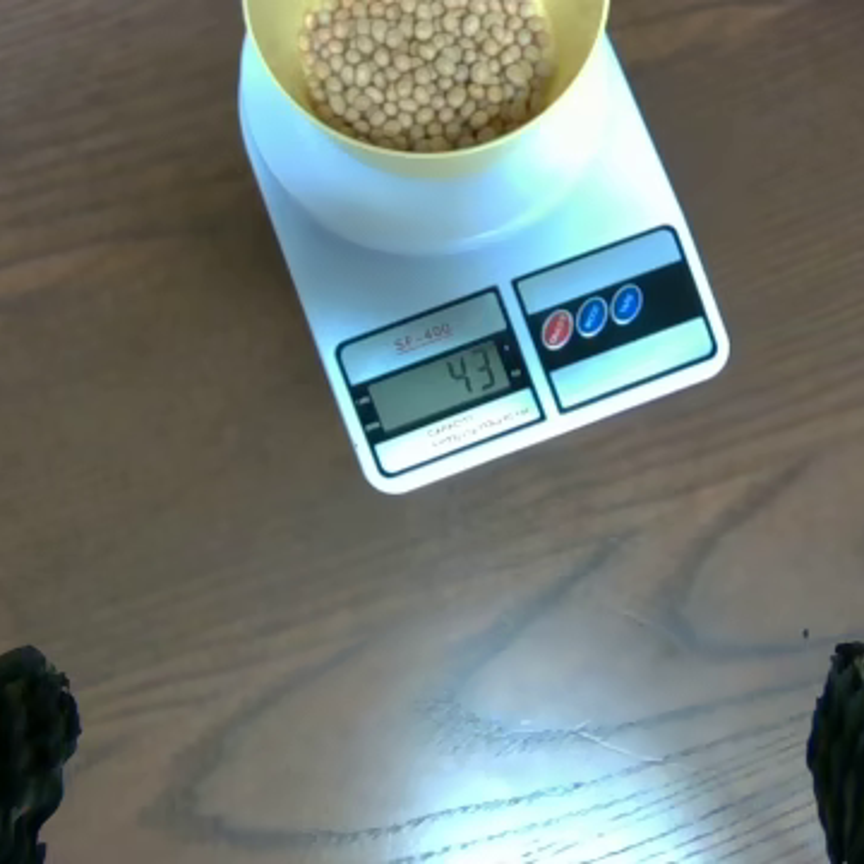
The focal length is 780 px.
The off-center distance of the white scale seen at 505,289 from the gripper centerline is 2.2 cm to the right.
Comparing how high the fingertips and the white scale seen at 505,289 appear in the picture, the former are lower.
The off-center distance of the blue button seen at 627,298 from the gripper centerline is 7.0 cm to the right.
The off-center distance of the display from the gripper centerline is 0.5 cm to the right.
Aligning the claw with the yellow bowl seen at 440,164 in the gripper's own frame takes 0.3 cm to the left and 3.9 cm up.
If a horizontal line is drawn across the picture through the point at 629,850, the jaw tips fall above it.
